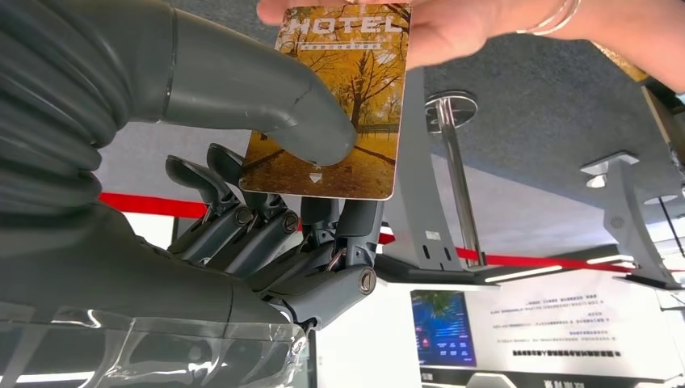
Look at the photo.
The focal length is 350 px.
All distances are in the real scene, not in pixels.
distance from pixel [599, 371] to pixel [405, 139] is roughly 7.09 m
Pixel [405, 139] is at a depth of 1.35 m.
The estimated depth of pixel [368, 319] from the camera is 3.40 m.
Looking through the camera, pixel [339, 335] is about 3.18 m away.
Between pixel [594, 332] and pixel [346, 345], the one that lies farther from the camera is pixel [594, 332].
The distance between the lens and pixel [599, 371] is 6.00 m.
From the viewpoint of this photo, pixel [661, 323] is 5.55 m away.
